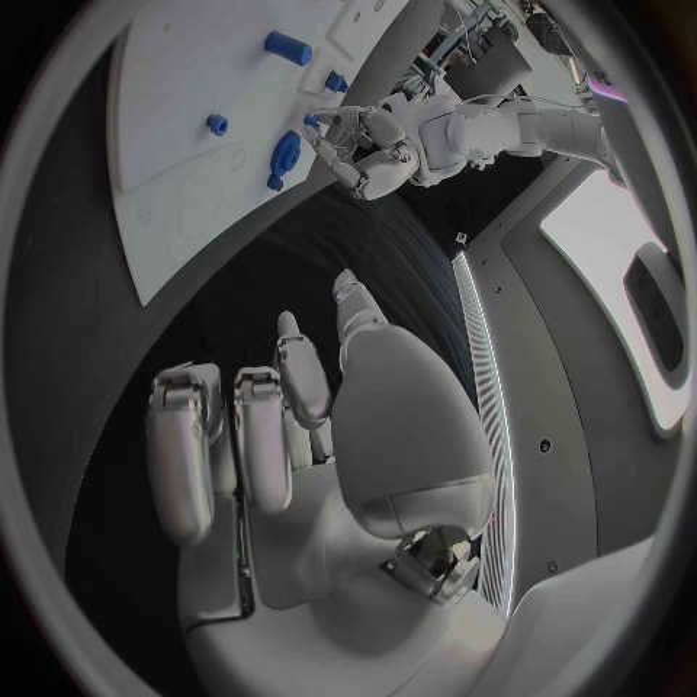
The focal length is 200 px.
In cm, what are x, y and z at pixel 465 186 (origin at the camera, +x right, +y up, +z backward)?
(173.3, 182.7, -208.6)

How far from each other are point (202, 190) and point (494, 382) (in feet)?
7.134

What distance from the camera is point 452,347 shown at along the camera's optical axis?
1.579 m

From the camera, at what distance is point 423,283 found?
1609mm

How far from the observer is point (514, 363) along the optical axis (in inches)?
55.51

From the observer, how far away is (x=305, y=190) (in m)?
0.457

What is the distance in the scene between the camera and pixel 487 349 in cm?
176.1

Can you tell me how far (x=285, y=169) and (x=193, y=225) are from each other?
154 mm

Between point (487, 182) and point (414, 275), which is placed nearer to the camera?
point (414, 275)

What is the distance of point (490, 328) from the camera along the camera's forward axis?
181.1 cm

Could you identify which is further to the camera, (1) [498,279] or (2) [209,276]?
(1) [498,279]

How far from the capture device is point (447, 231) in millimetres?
2583

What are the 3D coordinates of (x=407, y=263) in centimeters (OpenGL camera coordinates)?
(54.2, 56.7, -153.3)

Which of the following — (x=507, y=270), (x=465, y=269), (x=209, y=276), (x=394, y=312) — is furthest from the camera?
(x=465, y=269)

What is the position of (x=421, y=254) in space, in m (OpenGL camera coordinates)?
(0.843, 0.795, -1.899)

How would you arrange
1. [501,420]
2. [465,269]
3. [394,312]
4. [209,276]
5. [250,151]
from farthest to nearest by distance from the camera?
[465,269]
[501,420]
[394,312]
[209,276]
[250,151]

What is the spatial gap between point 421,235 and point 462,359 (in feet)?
4.386

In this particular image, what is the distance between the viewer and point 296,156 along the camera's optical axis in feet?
0.780

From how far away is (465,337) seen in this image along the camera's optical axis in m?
1.972

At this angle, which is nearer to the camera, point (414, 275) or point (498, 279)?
point (414, 275)

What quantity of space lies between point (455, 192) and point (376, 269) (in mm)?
2200

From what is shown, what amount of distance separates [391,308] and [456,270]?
2321 millimetres

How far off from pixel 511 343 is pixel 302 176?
2121 mm
